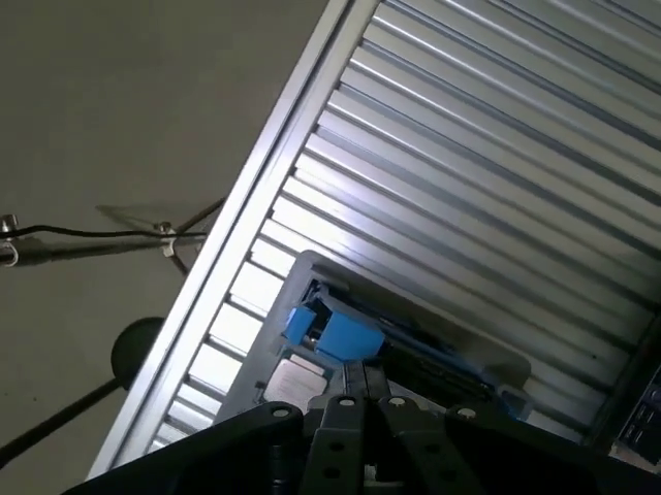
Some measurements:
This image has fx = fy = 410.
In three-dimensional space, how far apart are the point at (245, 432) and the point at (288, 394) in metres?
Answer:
0.241
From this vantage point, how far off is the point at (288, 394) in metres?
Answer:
0.327
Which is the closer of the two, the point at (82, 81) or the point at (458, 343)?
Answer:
point at (458, 343)
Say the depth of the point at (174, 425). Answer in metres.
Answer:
0.352
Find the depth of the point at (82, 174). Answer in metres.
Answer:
1.175
